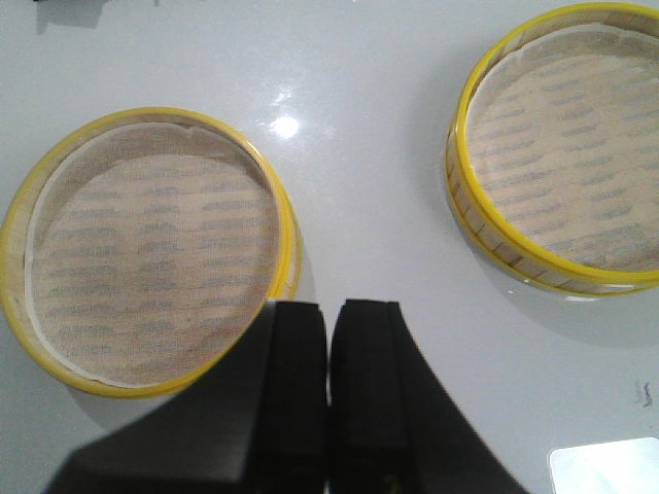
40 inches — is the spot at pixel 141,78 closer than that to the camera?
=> Yes.
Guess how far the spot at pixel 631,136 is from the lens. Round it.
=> The spot at pixel 631,136 sits about 16 inches away.
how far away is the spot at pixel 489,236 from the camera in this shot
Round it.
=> The spot at pixel 489,236 sits about 15 inches away.
